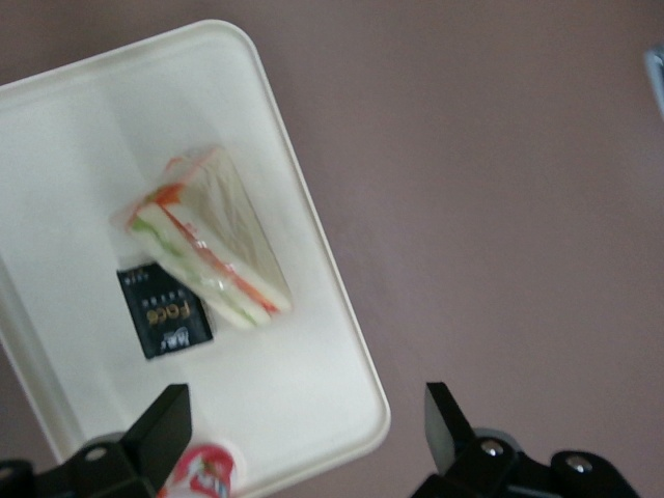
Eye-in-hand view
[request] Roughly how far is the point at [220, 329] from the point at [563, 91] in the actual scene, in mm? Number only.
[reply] 368
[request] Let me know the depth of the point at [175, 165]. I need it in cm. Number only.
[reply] 32.4
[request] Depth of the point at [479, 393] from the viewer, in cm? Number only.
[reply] 36.7
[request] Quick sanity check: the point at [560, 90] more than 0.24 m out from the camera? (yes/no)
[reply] Yes
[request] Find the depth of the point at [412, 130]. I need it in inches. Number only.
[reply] 13.6
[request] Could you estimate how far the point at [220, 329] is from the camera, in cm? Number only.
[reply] 33.7
